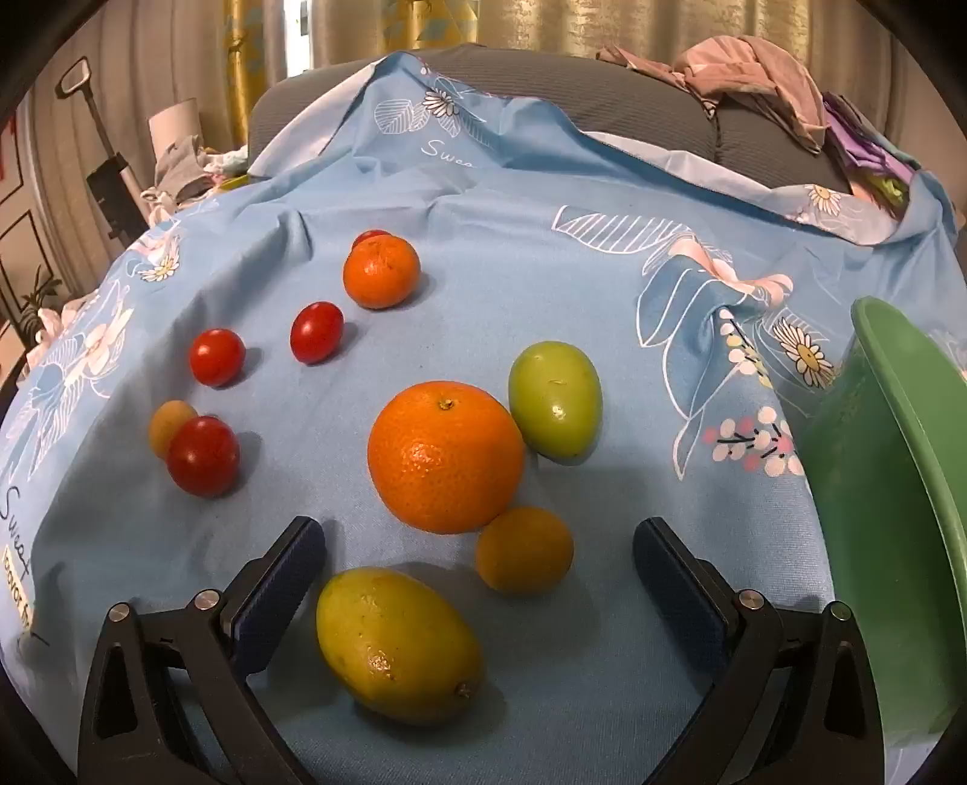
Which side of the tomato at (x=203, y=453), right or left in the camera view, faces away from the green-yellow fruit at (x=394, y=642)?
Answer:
Left
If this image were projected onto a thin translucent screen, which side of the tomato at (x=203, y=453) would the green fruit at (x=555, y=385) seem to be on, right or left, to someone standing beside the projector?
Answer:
Right
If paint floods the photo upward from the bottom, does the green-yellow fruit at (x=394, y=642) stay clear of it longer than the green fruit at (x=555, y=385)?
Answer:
No
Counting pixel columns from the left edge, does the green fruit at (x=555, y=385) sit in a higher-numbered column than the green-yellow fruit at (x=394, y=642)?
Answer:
Yes
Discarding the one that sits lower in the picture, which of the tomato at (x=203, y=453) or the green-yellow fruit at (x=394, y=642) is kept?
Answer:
The tomato
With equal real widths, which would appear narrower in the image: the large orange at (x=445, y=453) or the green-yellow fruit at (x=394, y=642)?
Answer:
The large orange
